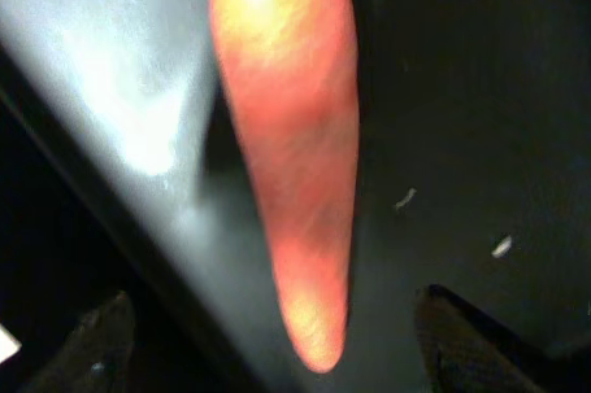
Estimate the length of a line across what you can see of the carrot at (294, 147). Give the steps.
Actual size: about 3.1 cm
Endpoints: (245, 155), (358, 138)
Size in the image = sqrt((358 - 245)^2 + (155 - 138)^2) = 114 px
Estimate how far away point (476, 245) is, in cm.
14.3
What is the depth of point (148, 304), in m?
0.14
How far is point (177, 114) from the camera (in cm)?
11.8
